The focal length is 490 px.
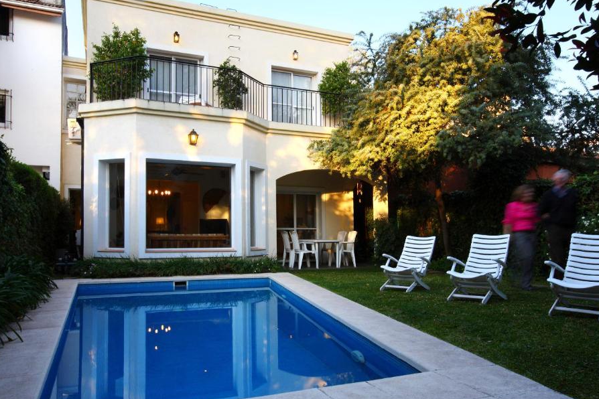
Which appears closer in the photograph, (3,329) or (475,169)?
(3,329)

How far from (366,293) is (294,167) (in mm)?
5527

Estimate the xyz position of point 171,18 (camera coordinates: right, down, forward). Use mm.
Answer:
(-3391, -4800, 13040)

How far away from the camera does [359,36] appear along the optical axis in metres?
11.0

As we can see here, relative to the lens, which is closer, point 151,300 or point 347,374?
point 347,374

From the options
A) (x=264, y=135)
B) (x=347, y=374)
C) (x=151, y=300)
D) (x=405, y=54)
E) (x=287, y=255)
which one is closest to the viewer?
(x=347, y=374)

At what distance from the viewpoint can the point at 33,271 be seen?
7205 millimetres

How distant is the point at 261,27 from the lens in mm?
14009

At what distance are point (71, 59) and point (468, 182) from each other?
39.1 ft

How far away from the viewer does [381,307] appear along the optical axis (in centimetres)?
627

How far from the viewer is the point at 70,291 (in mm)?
7918

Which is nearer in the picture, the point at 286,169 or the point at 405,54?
the point at 405,54

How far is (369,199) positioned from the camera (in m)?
14.7

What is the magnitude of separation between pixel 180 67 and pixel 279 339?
9.37 metres

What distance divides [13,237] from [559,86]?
35.1ft

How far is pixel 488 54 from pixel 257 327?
7004 mm

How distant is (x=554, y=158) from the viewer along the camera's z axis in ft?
34.6

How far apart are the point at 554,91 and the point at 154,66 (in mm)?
9540

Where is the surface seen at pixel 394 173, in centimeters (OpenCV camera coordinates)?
(228, -63, 1162)

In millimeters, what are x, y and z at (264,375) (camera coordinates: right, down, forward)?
(-307, 1579, 4412)

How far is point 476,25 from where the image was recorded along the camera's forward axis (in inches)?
380

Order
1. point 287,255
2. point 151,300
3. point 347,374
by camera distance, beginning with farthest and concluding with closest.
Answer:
point 287,255, point 151,300, point 347,374

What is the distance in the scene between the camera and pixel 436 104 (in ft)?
31.0
